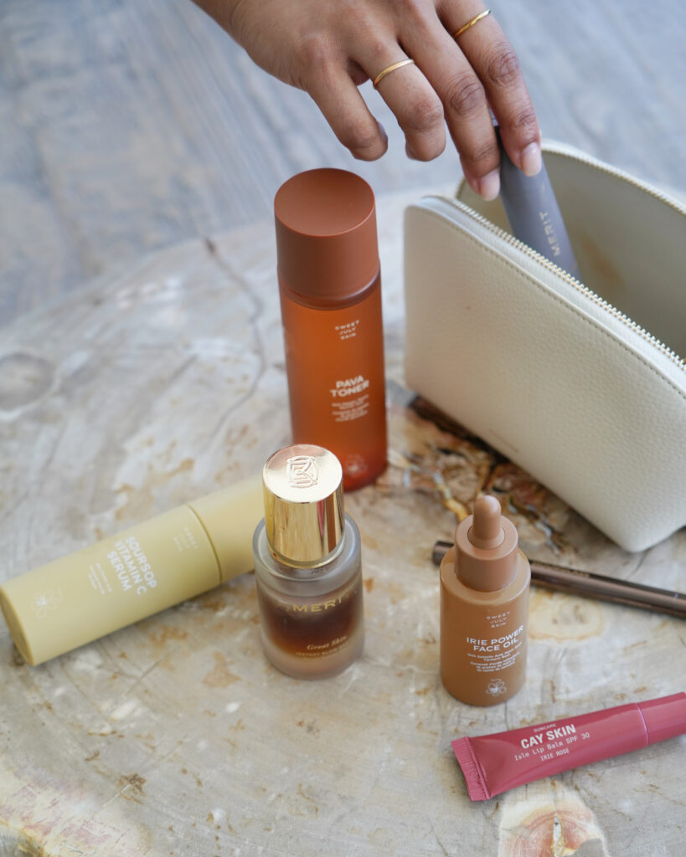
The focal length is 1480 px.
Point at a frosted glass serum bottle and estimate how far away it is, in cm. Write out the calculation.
Position in the image: (308, 566)
Endpoints: (299, 443), (315, 677)
Apparent span = sqrt((315 - 299)^2 + (677 - 443)^2) = 235 px
Physical span ≈ 8.8 cm
Depth = focal length * physical span / apparent span = 1480 * 8.8 / 235 = 55.4 cm
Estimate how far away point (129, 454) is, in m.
0.674
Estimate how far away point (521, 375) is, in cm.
61.2
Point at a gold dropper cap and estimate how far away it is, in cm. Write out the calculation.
Position in the image: (303, 505)
Endpoints: (301, 443), (306, 567)
Apparent span = sqrt((306 - 301)^2 + (567 - 443)^2) = 124 px
Physical span ≈ 4.5 cm
Depth = focal length * physical span / apparent span = 1480 * 4.5 / 124 = 53.7 cm
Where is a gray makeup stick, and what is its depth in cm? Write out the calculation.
Position in the image: (535, 213)
Endpoints: (496, 128), (578, 279)
Apparent span = sqrt((578 - 496)^2 + (279 - 128)^2) = 172 px
Physical span ≈ 7.0 cm
Depth = focal length * physical span / apparent span = 1480 * 7.0 / 172 = 60.2 cm
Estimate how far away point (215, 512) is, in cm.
60.9
